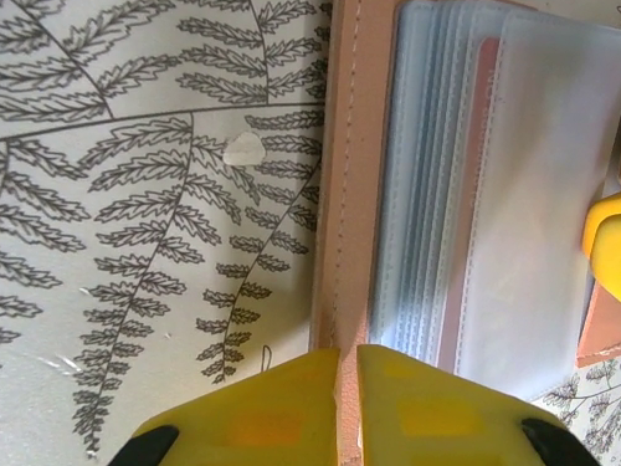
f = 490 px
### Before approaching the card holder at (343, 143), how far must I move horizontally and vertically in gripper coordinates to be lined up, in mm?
1 mm to the left and 42 mm up

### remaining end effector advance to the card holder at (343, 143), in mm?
11 mm

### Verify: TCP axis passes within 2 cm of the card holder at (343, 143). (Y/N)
N

